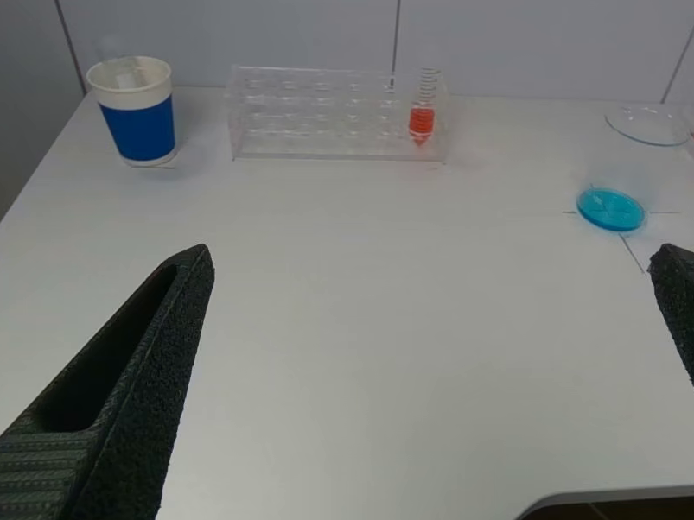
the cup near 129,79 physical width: 66 millimetres.
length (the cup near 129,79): 113 millimetres.
